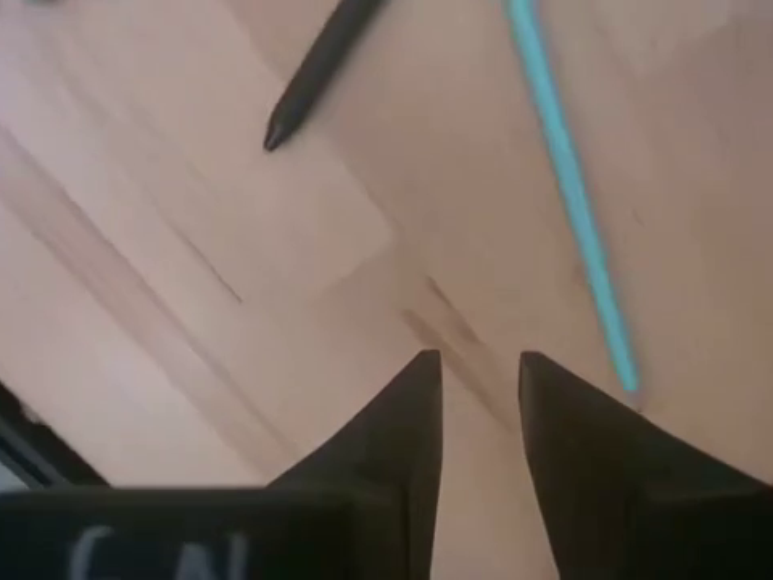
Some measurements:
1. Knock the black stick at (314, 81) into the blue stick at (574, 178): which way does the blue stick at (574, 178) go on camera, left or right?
Right
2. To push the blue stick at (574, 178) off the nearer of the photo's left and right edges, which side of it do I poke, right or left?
Left
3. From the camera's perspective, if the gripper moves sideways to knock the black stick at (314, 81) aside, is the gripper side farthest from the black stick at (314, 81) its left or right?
Right
